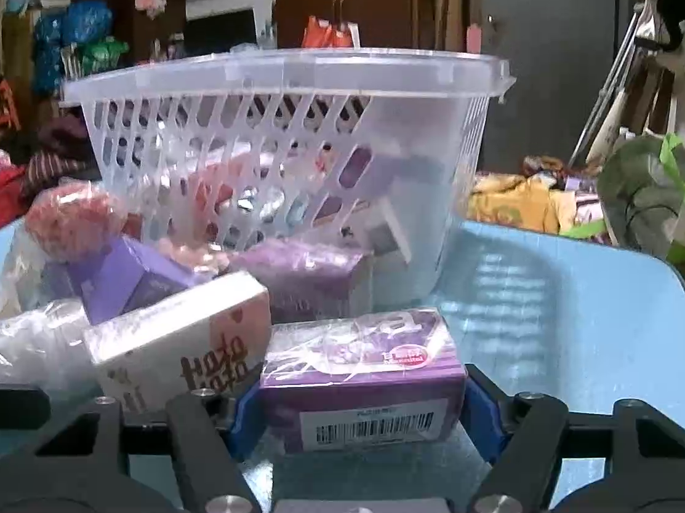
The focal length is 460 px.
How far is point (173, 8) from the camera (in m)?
2.873
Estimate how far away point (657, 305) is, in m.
0.247
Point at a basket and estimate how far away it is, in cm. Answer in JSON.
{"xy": [234, 151], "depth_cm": 22.4}
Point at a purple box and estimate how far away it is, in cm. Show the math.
Position in the image: (373, 379)
Edges: (260, 391), (464, 370)
Span in the image = sqrt((464 - 260)^2 + (391 - 370)^2) = 205 px
True span ≈ 5.3 cm
Depth = focal length * true span / span in the image = 460 * 5.3 / 205 = 11.9 cm
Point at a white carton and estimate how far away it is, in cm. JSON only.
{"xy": [206, 337], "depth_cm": 15.4}
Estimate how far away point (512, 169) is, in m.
2.557
